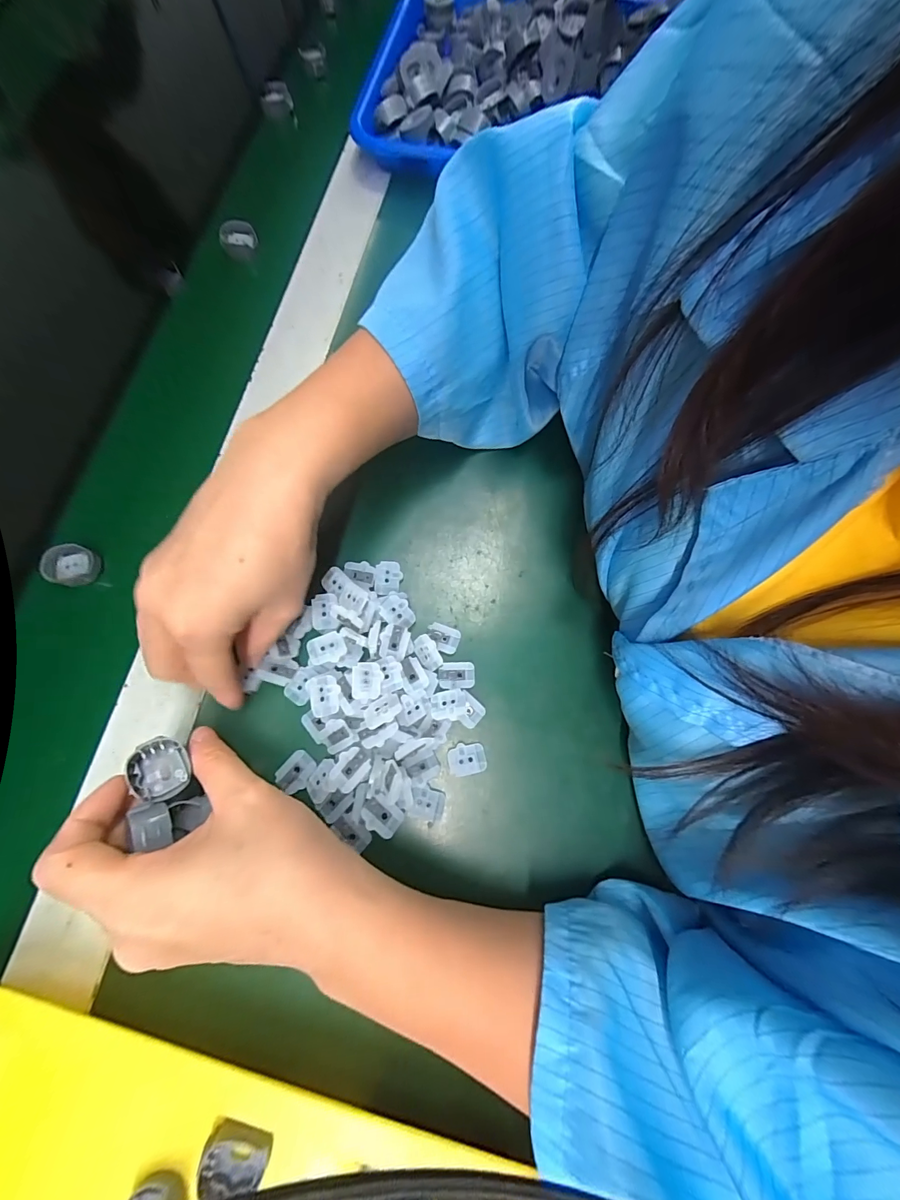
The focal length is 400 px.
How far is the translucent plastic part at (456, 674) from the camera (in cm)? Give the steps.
Endpoints: (437, 675), (475, 675)
Actual span ≈ 2.3 cm
Apparent span = 475 − 437 = 38 px
Depth = focal length × actual span / apparent span = 400 × 2.3 / 38 = 24.2 cm
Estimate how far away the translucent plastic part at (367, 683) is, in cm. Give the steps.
Endpoints: (367, 661), (367, 704)
Actual span ≈ 2.4 cm
Apparent span = 704 − 661 = 43 px
Depth = focal length × actual span / apparent span = 400 × 2.4 / 43 = 22.3 cm
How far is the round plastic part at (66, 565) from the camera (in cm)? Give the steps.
Endpoints: (38, 565), (102, 565)
Actual span ≈ 4.2 cm
Apparent span = 102 − 38 = 64 px
Depth = focal length × actual span / apparent span = 400 × 4.2 / 64 = 26.2 cm
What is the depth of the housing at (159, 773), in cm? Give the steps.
Endpoints: (125, 770), (192, 770)
Actual span ≈ 3.2 cm
Apparent span = 192 − 125 = 67 px
Depth = focal length × actual span / apparent span = 400 × 3.2 / 67 = 19.1 cm
